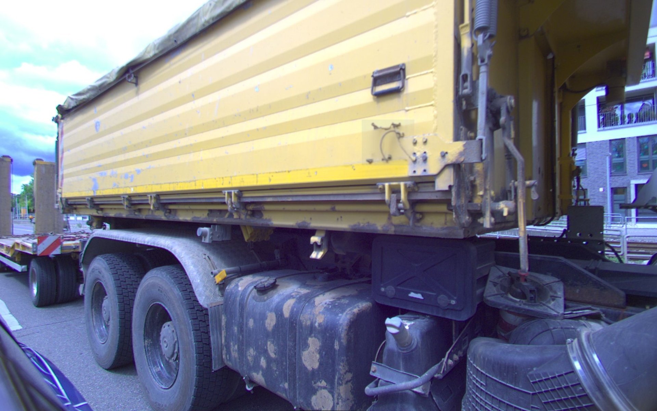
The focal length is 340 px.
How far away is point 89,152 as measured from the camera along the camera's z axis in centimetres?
330

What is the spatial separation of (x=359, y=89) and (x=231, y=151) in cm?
93

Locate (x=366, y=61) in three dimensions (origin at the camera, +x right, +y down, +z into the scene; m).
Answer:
(0.16, -0.51, 1.25)

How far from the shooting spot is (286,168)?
186 cm

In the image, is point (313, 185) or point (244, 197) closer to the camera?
point (313, 185)

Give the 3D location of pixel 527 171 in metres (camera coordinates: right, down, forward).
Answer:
(0.69, -0.11, 1.16)

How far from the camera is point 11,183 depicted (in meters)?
11.9

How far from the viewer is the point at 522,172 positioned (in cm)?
118

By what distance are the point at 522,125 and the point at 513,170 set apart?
0.15m

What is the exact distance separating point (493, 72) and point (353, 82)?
52 cm

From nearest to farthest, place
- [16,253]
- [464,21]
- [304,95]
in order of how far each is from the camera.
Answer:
[464,21] < [304,95] < [16,253]

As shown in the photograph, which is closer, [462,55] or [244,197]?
[462,55]

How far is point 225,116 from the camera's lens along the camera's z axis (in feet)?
5.29

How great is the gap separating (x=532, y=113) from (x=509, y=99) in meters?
0.10

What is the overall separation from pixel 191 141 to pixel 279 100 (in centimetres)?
55

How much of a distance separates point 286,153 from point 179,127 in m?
0.66

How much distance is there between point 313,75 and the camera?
138 cm

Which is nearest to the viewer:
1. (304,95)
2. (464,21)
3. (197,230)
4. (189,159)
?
(464,21)

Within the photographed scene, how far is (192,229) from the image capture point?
290 cm

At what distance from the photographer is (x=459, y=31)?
1010 millimetres

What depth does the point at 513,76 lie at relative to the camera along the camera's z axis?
1.21 m

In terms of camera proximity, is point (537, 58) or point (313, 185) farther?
point (313, 185)

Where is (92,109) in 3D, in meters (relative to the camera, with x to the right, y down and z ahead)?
(-2.19, -0.88, 3.24)
